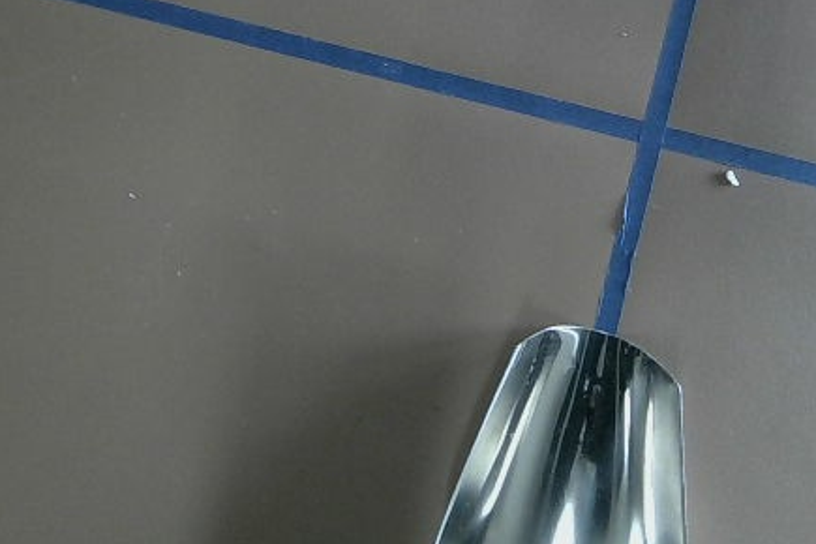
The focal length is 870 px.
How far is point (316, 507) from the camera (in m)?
0.36
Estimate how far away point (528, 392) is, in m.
0.35
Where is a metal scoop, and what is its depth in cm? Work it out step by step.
Pixel: (565, 528)
Endpoints: (462, 474), (681, 474)
Apparent span = 681 - 462 = 219 px
Physical span: about 8.9 cm
Distance from the camera = focal length * physical span / apparent span = 870 * 8.9 / 219 = 35.4 cm
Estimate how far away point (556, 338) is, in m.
0.36
